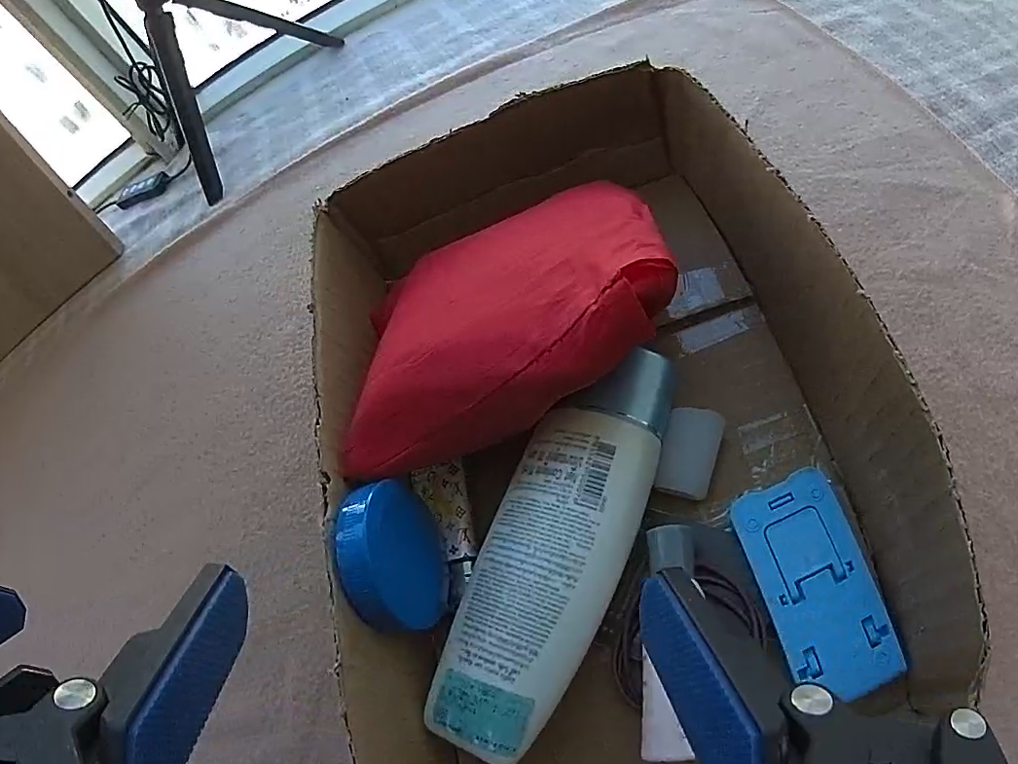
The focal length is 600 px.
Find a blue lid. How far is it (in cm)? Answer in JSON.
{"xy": [391, 564], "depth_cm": 17.1}
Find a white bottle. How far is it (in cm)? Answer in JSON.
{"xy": [554, 552], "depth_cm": 17.1}
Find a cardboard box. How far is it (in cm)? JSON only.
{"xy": [770, 328], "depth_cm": 20.1}
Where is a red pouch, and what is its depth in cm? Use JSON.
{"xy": [527, 310], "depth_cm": 17.1}
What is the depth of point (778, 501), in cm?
16.7
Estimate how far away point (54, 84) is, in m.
0.421
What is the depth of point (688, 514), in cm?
18.8
